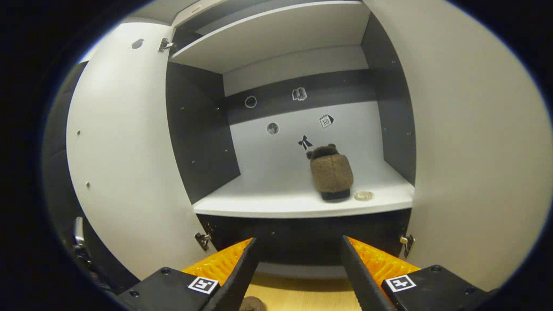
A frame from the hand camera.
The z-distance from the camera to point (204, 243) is 34.8 cm.
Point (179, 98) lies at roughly 38.4 cm from the camera.
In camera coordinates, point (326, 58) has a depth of 45.3 cm.
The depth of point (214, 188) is 46.6 cm.
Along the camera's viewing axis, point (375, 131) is 45.1 cm out.
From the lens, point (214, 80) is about 53.1 cm away.
